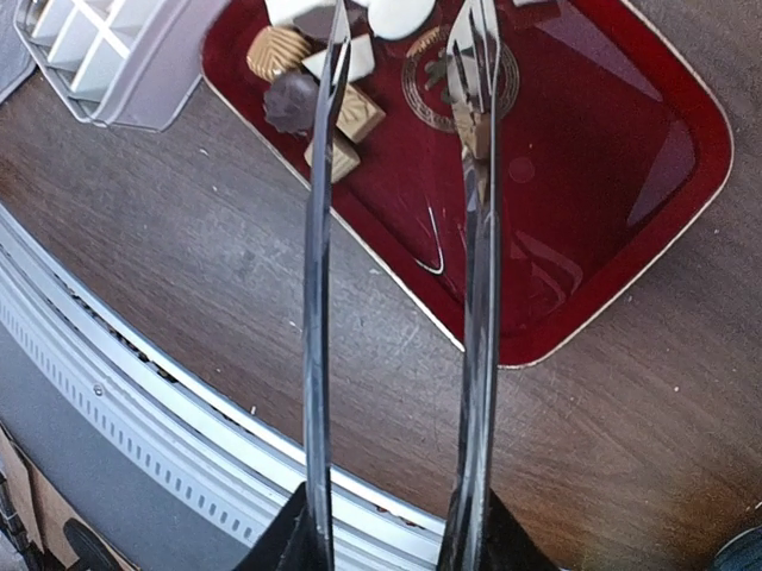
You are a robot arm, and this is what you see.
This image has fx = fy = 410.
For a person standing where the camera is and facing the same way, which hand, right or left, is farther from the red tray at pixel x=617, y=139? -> Left.
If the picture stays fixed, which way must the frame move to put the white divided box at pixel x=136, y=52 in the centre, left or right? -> Left.
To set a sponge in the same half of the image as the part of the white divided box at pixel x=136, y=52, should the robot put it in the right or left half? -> Left.
